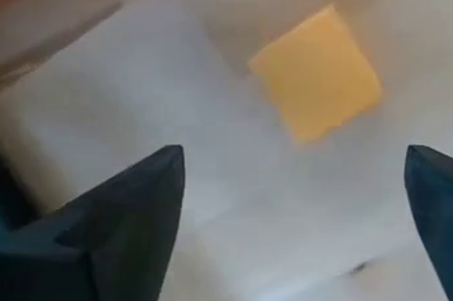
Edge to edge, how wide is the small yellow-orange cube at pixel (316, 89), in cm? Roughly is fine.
About 3 centimeters.
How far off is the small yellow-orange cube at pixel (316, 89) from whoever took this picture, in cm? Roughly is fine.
Maybe 13 centimeters.
